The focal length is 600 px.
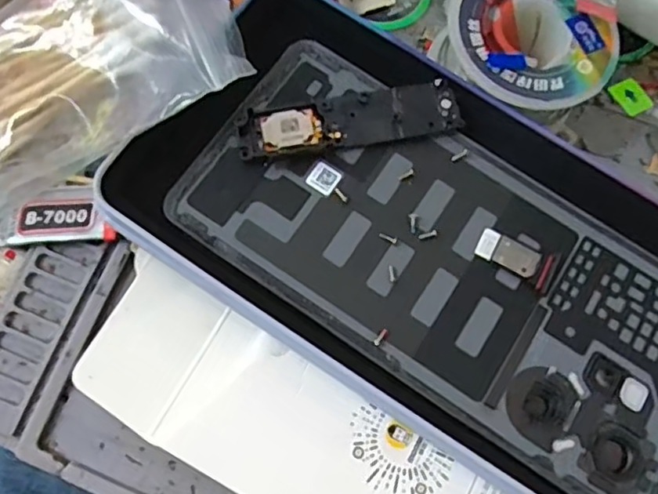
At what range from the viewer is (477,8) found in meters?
0.19

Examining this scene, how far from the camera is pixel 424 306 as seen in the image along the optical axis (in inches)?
6.74

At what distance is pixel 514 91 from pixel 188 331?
12.2cm

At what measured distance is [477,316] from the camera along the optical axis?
0.17 metres

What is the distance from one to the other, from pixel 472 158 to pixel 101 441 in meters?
0.14

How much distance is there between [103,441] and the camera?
176 millimetres

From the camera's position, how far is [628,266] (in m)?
0.18

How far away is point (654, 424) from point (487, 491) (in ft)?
0.16

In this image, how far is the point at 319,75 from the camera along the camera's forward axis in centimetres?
19.1

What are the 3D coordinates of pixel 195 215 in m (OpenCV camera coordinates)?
(-0.039, -0.009, 0.174)

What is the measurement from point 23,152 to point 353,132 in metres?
0.10

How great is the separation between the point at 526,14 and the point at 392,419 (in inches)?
5.32

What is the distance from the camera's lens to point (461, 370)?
0.547ft

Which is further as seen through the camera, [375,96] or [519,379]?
[375,96]

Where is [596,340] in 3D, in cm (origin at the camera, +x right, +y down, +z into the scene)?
(7.7, 2.7, 17.2)

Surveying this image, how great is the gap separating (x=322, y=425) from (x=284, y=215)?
0.06m

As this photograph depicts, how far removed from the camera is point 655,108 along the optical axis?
21.9 centimetres

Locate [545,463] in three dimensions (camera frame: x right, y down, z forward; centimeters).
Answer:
(5.8, 5.8, 16.0)

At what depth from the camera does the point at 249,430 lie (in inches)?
6.63
